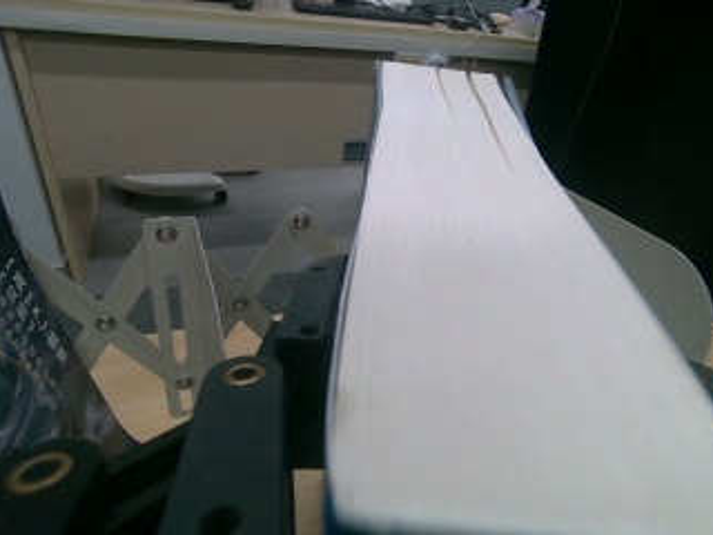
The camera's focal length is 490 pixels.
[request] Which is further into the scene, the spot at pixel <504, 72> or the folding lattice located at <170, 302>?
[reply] the spot at pixel <504, 72>
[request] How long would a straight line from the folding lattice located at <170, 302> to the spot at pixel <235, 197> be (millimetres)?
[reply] approximately 1807 mm
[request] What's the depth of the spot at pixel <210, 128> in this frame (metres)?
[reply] approximately 1.340 m
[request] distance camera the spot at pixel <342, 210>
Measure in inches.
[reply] approximately 78.7 in
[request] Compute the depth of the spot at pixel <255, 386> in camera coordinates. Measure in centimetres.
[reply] approximately 7.0 cm
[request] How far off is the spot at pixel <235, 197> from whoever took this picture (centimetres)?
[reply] approximately 201.3 cm
